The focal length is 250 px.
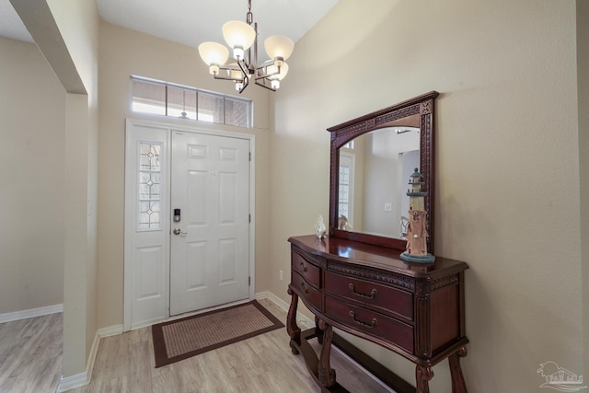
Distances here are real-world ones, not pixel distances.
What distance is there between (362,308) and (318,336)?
3.62 feet

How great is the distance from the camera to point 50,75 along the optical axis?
2.81 meters

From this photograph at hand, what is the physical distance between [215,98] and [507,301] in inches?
128

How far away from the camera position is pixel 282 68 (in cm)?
163

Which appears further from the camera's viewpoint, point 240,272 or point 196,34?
point 240,272

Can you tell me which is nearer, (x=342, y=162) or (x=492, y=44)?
(x=492, y=44)

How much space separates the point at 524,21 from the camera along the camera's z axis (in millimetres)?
1164

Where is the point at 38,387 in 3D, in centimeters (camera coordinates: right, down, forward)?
(-179, 133, 173)

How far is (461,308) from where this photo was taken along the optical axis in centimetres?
133

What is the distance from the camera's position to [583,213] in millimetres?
1008

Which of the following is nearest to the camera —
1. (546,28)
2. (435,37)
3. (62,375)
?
(546,28)

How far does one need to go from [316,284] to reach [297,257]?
346 mm

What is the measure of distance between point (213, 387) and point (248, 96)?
9.95 ft

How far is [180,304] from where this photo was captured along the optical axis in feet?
9.15

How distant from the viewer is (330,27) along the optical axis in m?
2.35

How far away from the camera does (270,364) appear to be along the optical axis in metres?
2.01

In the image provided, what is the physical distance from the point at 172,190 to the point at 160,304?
1.23m

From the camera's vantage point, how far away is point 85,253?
1782 millimetres

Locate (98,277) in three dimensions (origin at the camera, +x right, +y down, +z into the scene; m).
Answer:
(-1.90, 0.79, 2.41)

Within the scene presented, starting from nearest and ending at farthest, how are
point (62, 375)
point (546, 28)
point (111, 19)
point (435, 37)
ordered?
point (546, 28) < point (435, 37) < point (62, 375) < point (111, 19)

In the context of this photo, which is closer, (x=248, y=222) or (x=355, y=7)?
(x=355, y=7)

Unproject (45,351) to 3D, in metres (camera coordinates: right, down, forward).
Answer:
(-2.14, 1.33, 2.13)

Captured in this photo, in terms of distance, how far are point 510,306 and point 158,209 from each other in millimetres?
2948
